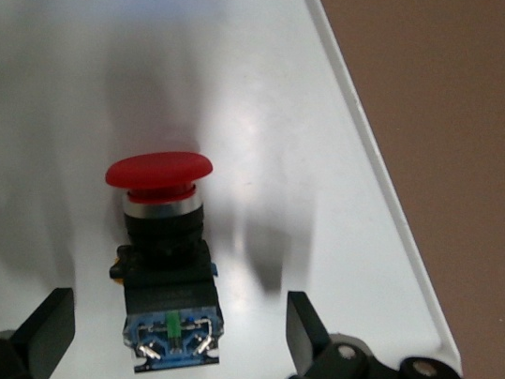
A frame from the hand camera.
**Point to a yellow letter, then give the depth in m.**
not in the image

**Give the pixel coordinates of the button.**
column 163, row 260

